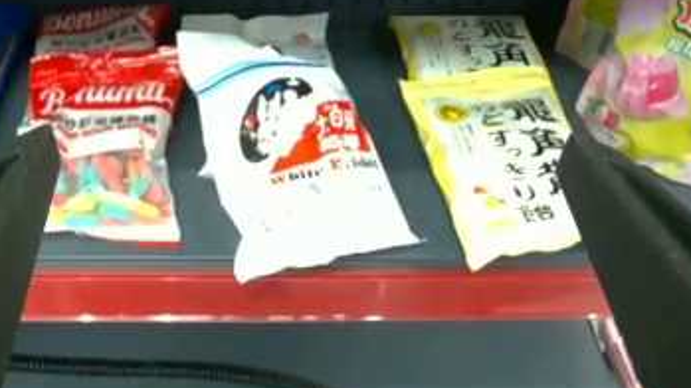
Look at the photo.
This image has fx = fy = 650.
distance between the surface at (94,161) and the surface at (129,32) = 15.0 cm
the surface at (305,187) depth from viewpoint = 44.7 cm
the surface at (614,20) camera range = 52.6 cm
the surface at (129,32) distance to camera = 55.1 cm
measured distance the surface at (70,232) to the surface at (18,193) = 36.5 cm
